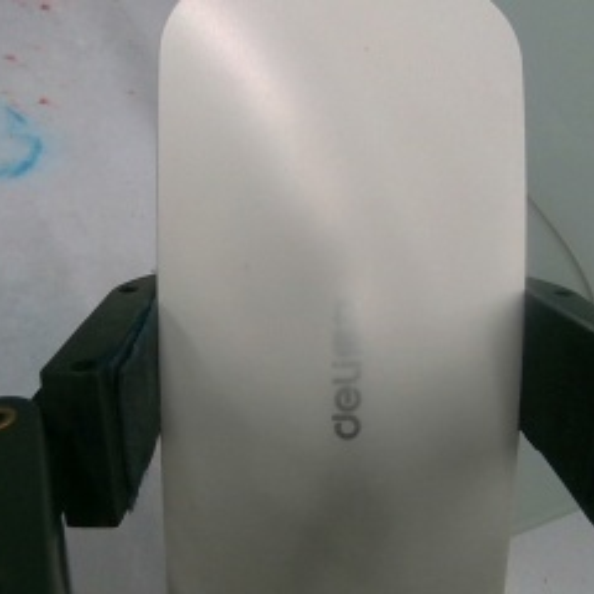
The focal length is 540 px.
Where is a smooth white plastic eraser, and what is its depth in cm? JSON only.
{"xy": [342, 102], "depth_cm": 8.5}
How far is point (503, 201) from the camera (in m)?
0.087
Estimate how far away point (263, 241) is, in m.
0.084
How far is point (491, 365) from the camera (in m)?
0.088
